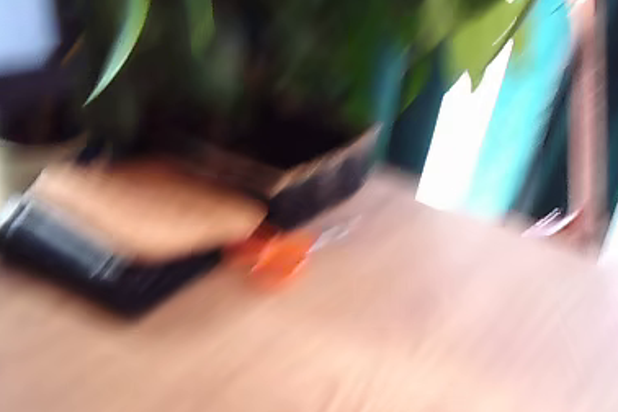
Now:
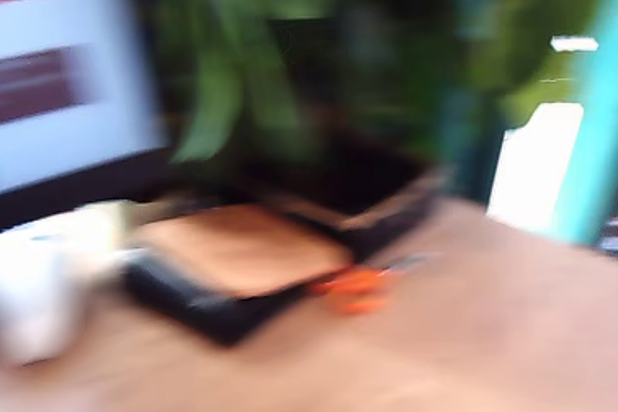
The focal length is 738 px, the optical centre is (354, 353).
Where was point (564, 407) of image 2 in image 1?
[505, 387]
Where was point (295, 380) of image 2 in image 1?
[203, 357]
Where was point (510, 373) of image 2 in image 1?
[445, 352]
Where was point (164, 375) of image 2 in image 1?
[44, 351]
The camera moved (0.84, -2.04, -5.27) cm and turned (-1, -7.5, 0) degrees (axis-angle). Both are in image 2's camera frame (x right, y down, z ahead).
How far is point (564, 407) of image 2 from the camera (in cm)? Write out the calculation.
Match in image 1: (505, 387)
Lens distortion: small
Without the rotation = (505, 387) rotated by (1, 7.5, 0) degrees = (609, 375)
Shift in x = 609 - 564 = 45 px
Pixels from centre = 609 - 354 = 255 px
Depth = (focal length · move right - pixels from centre · move ahead) / shift = (738 · 0.84 - 255 · (-5.27)) / 45 = (619.92 - (-1343.85)) / 45 = 1963.77 / 45 = 43.6 cm
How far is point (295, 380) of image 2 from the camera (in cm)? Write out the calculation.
Match in image 1: (203, 357)
Lens distortion: small
Without the rotation = (203, 357) rotated by (1, 7.5, 0) degrees = (302, 344)
Shift in y = 344 - 380 = -36 px
Pixels from centre = 344 - 353 = -9 px
Depth = (focal length · move down - pixels from centre · move ahead) / shift = (738 · (-2.04) - (-9) · (-5.27)) / (-36) = (-1505.52 - 47.43) / (-36) = -1552.95 / (-36) = 43.1 cm
